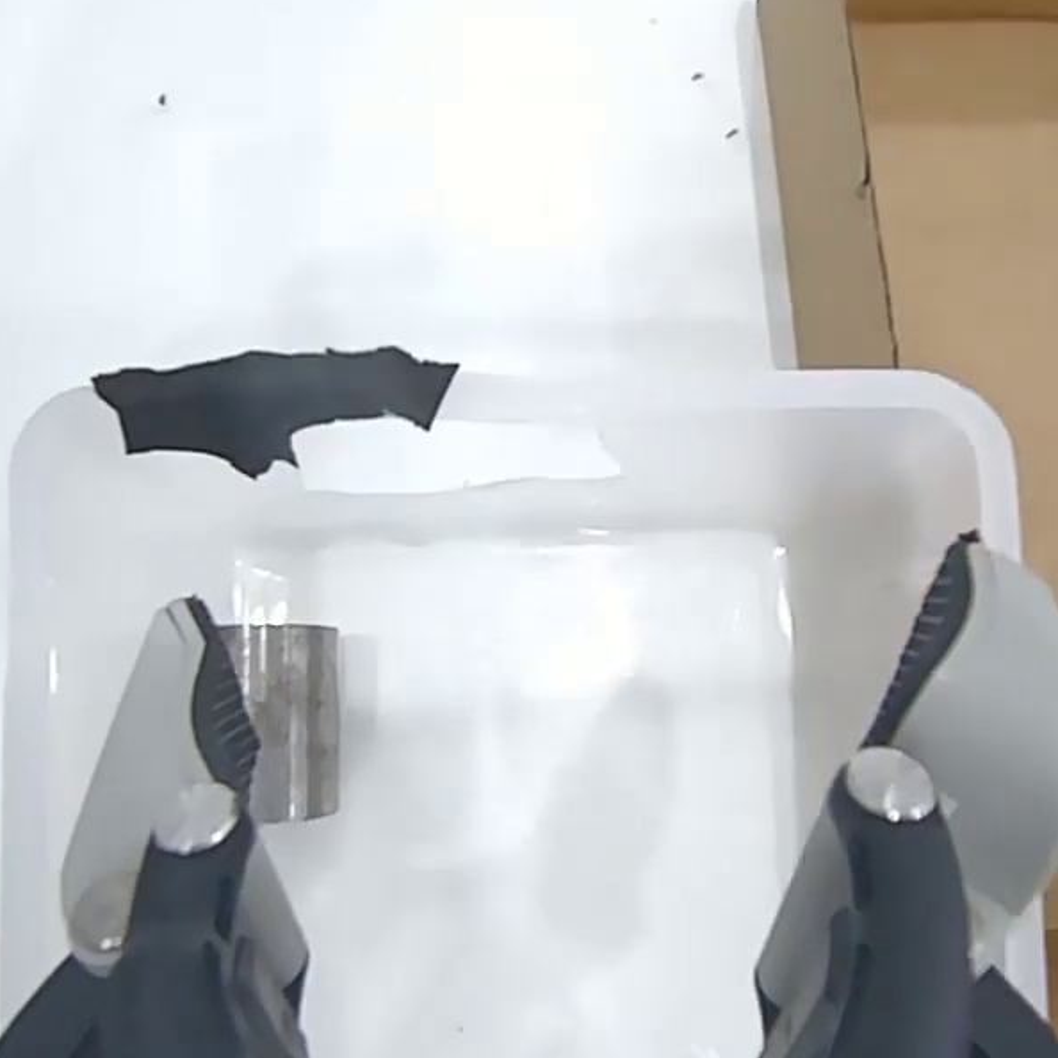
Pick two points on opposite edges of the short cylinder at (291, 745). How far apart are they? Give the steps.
True span ≈ 5.1 cm
Edges: (277, 624), (300, 822)
Span in pixels = sqrt((300 - 277)^2 + (822 - 624)^2) = 199 px
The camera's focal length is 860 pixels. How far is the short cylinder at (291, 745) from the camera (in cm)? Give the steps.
Distance = focal length * true span / span in pixels = 860 * 5.1 / 199 = 22.0 cm
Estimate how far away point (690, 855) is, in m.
0.252
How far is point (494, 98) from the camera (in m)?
0.278
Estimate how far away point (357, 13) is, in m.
0.279
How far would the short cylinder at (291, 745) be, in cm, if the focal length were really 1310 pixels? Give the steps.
Distance = focal length * true span / span in pixels = 1310 * 5.1 / 199 = 33.6 cm
